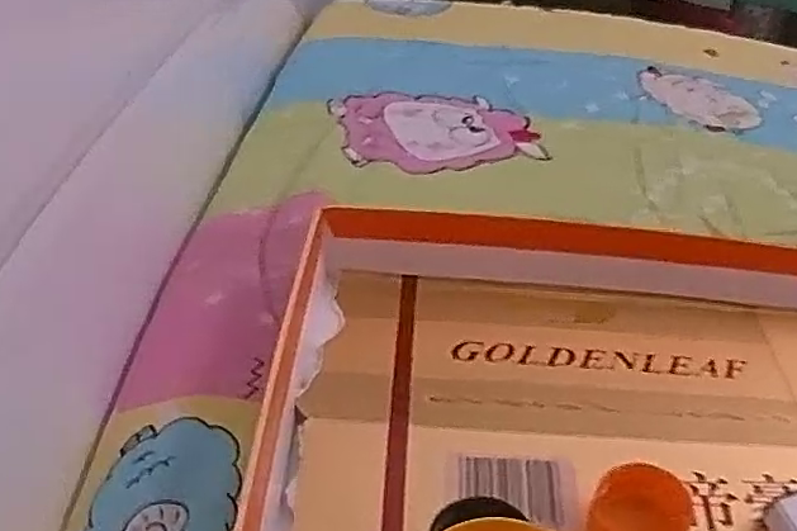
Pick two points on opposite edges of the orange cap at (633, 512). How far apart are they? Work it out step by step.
Physical size: about 3.1 cm
Edges: (589, 502), (689, 526)
Size in pixels = sqrt((689 - 589)^2 + (526 - 502)^2) = 103 px
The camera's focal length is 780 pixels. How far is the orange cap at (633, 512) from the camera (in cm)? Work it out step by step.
Distance from the camera = focal length * physical size / size in pixels = 780 * 3.1 / 103 = 23.5 cm
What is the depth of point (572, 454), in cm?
25.3
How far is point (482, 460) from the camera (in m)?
0.246
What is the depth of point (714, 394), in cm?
28.6
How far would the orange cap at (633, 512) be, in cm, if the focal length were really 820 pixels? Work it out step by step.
Distance from the camera = focal length * physical size / size in pixels = 820 * 3.1 / 103 = 24.7 cm
